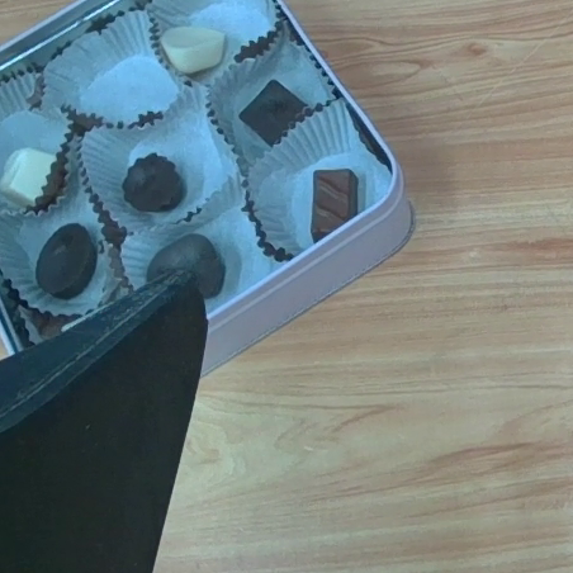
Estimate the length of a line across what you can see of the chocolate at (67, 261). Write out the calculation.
Real span ≈ 3.5 cm
Edges: (51, 294), (84, 228)
Span in pixels = √((84 - 51)² + (294 - 228)²) = 74 px
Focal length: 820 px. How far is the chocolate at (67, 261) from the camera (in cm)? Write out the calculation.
Distance = focal length · real span / span in pixels = 820 · 3.5 / 74 = 38.8 cm
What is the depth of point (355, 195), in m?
0.395
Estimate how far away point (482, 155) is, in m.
0.411
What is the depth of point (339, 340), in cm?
38.4
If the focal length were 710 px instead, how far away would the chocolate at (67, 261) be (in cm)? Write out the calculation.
Distance = focal length · real span / span in pixels = 710 · 3.5 / 74 = 33.6 cm
